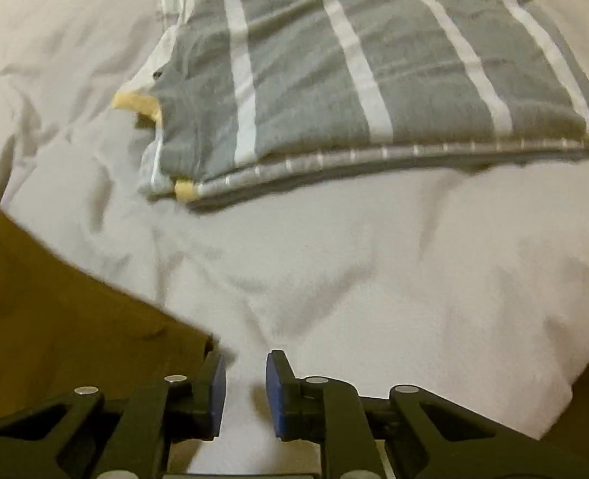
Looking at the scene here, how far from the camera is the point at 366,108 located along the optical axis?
8.88 inches

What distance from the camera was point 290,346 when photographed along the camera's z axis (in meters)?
0.18

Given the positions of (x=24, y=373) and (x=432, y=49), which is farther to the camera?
(x=432, y=49)

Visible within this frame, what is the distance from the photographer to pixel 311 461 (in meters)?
0.16

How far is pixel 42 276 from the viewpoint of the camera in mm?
216

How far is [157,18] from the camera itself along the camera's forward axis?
313mm

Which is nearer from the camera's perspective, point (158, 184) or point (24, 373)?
point (24, 373)

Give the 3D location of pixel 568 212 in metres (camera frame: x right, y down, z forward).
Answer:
(0.161, -0.019, 0.202)

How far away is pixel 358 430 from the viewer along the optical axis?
0.07m

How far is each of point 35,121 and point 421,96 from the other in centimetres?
32.4

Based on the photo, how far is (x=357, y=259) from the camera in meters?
0.20

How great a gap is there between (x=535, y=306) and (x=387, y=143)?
0.12 metres

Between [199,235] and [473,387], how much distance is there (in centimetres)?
16.3

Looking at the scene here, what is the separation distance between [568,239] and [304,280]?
0.502 feet

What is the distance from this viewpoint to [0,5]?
18.45 inches

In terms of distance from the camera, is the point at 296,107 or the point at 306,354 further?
the point at 296,107

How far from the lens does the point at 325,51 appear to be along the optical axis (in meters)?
0.26

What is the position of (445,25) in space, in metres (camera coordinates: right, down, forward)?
(0.112, -0.156, 0.256)

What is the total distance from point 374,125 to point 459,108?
0.06 meters

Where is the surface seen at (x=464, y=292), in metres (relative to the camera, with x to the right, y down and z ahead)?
(0.082, 0.024, 0.183)

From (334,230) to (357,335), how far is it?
5.7 centimetres
